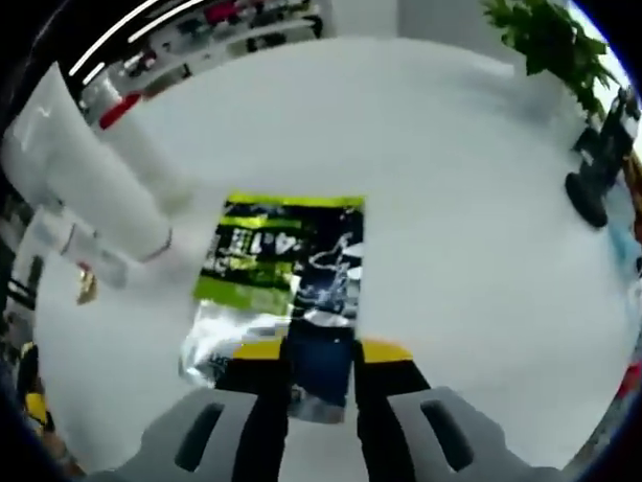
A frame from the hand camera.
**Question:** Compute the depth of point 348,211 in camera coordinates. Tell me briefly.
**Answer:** The range from the camera to point 348,211 is 6.6 inches.

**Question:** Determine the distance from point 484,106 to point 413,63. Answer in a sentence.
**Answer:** The direct distance between point 484,106 and point 413,63 works out to 9.2 inches.

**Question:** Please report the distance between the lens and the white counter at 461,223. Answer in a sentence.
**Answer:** The camera is separated from the white counter at 461,223 by 6.2 inches.

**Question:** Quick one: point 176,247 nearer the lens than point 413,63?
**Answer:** Yes.

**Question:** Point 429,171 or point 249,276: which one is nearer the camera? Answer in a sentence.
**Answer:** In this photo, of point 429,171 and point 249,276, the one closer to the camera is point 249,276.

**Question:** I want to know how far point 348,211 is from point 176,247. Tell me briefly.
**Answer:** Going straight from point 348,211 to point 176,247 covers 6.3 inches.

